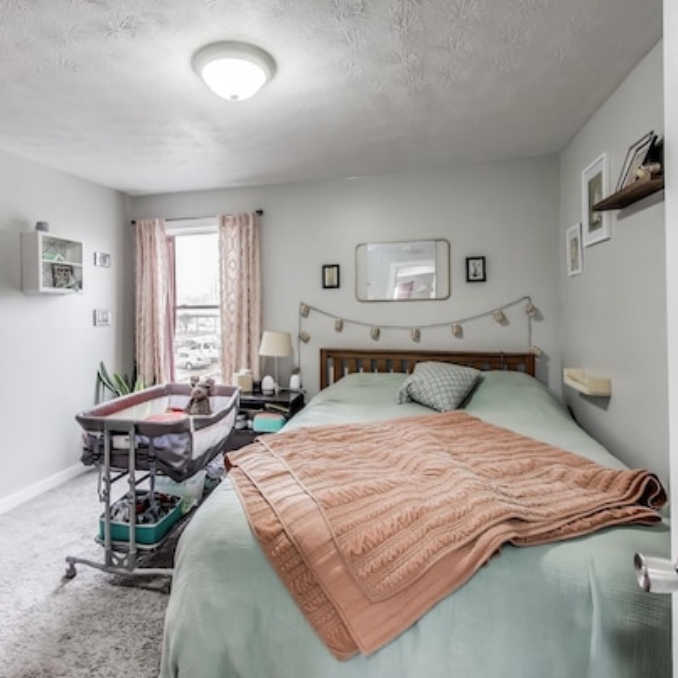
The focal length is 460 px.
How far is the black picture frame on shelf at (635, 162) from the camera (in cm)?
202.0
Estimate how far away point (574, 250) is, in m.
2.94
